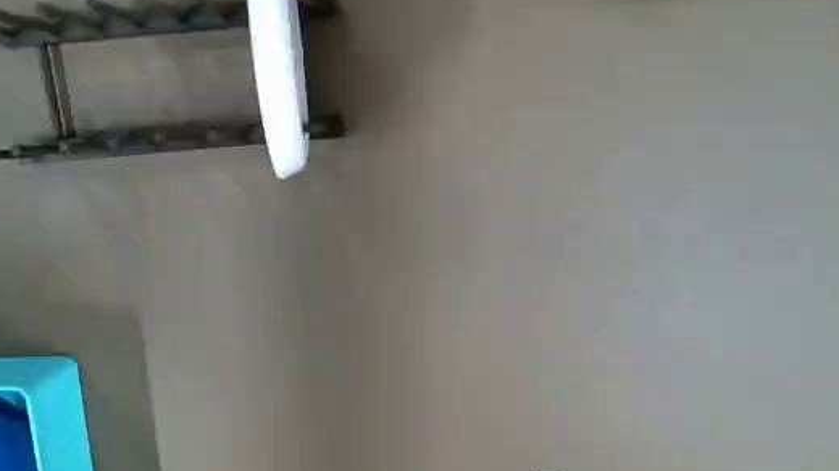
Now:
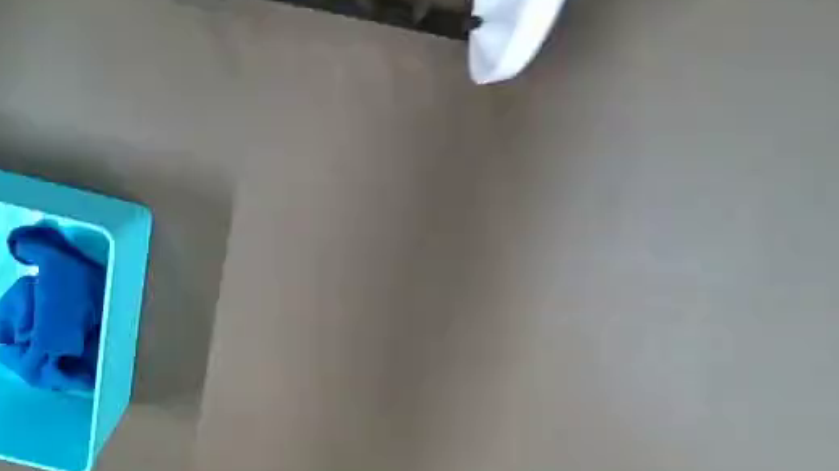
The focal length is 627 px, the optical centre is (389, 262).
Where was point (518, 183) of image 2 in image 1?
[378, 245]
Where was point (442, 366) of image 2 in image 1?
[370, 428]
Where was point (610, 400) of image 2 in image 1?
[536, 417]
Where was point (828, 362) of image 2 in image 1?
[723, 324]
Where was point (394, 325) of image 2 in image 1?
[314, 401]
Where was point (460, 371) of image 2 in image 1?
[388, 428]
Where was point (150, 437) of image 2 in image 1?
out of view
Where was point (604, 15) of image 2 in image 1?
[398, 85]
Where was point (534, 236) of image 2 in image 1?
[409, 287]
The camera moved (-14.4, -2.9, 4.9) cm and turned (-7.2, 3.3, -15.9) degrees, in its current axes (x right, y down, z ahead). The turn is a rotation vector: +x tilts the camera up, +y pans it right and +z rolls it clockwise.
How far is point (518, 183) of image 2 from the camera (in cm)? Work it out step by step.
Match in image 1: (378, 245)
Lens distortion: small
With the camera's turn undone = (378, 245) rotated by (7.2, -3.3, 15.9) degrees = (358, 159)
Parallax in x = 358 − 518 = -160 px
Pixels from centre = 358 − 389 = -31 px
Depth = (focal length × move right − pixels from centre × move ahead) / parallax = (627 × (-14.4) − (-31) × 4.9) / (-160) = (-9028.8 − (-151.9)) / (-160) = -8876.9 / (-160) = 55.5 cm
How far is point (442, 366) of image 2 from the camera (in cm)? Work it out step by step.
Match in image 1: (370, 428)
Lens distortion: small
With the camera's turn undone = (370, 428) rotated by (7.2, -3.3, 15.9) degrees = (302, 331)
Parallax in x = 302 − 442 = -140 px
Pixels from centre = 302 − 389 = -87 px
Depth = (focal length × move right − pixels from centre × move ahead) / parallax = (627 × (-14.4) − (-87) × 4.9) / (-140) = (-9028.8 − (-426.3)) / (-140) = -8602.5 / (-140) = 61.4 cm
